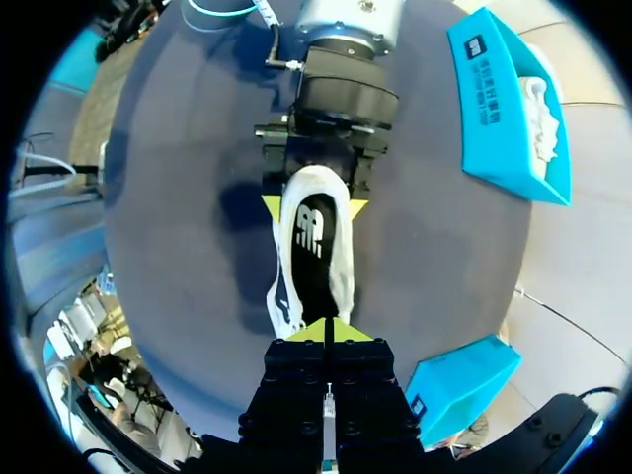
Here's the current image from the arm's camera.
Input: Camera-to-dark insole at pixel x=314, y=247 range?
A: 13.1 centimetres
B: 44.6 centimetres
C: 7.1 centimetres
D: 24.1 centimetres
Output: D
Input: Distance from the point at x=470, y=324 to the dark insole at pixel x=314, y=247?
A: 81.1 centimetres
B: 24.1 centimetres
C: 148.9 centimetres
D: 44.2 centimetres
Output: D
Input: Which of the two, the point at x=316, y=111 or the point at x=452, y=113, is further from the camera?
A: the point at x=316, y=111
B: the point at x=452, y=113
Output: B
